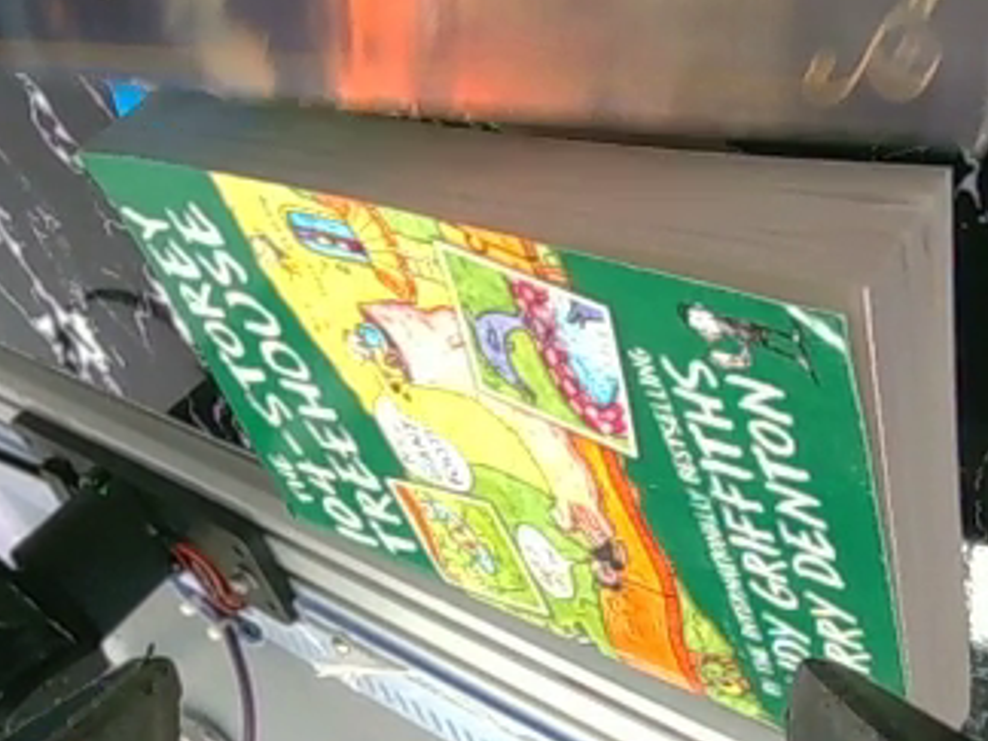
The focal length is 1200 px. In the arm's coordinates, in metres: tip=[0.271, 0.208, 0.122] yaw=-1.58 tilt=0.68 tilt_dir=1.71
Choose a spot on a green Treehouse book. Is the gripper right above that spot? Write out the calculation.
Green Treehouse book: pixel (614, 449)
Spot straight below the gripper: (747, 380)
Gap right in the image ~ -0.024 m
Gap up in the image ~ -0.038 m
Image right, in the arm's axes = (cos(yaw), sin(yaw)) = (cos(-1.58), sin(-1.58)) = (-0.009, -1.000)
Image up, in the arm's axes = (-sin(yaw), cos(yaw)) = (1.000, -0.009)
Move = gap right * image right + gap up * image up = -0.024 * (-0.009, -1.000) + (-0.038) * (1.000, -0.009) = (-0.038, 0.024) m
Target = tip + move = (0.271, 0.208) + (-0.038, 0.024) = (0.233, 0.232) m
Distance to move = sqrt((-0.038)**2 + 0.024**2) = 0.045 m
Lined up (within 0.02 m)? 0.045 >= 0.02, so no
